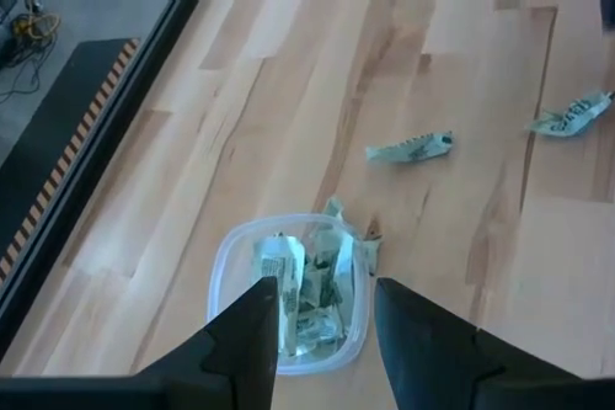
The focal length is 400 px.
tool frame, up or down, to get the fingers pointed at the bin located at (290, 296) down
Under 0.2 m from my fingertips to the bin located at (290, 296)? yes
